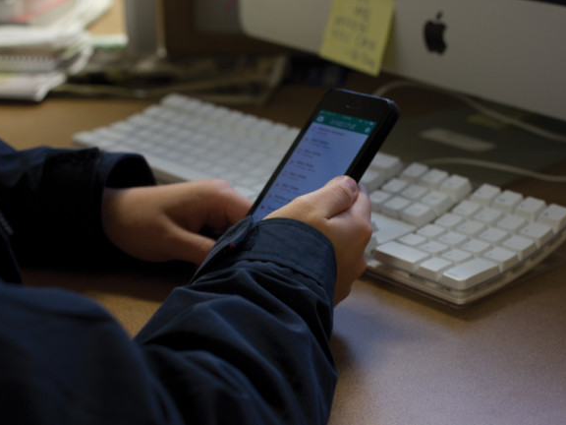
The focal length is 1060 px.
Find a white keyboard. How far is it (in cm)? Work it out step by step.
Pixel: (403, 197)
Opposite edges: (77, 134), (552, 252)
Size in the image = √((552 − 77)² + (252 − 134)²) = 489 px
True size ≈ 34.4 cm
Depth = focal length × true size ÷ size in the image = 1060 × 34.4 ÷ 489 = 74.6 cm
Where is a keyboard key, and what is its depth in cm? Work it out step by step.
Pixel: (469, 273)
Opposite edges: (439, 281), (497, 266)
Size in the image = √((497 − 439)² + (281 − 266)²) = 60 px
True size ≈ 3.8 cm
Depth = focal length × true size ÷ size in the image = 1060 × 3.8 ÷ 60 = 67.1 cm
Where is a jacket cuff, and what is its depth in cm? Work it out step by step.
Pixel: (277, 249)
Opposite edges: (216, 242), (334, 257)
Size in the image = √((334 − 216)² + (257 − 242)²) = 119 px
True size ≈ 6.8 cm
Depth = focal length × true size ÷ size in the image = 1060 × 6.8 ÷ 119 = 60.6 cm
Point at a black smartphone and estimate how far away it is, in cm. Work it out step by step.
Pixel: (329, 147)
Opposite edges: (249, 213), (388, 99)
Size in the image = √((388 − 249)² + (213 − 99)²) = 180 px
True size ≈ 12.1 cm
Depth = focal length × true size ÷ size in the image = 1060 × 12.1 ÷ 180 = 71.3 cm
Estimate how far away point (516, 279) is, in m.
0.70
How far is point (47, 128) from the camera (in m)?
0.96
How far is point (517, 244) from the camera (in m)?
0.70
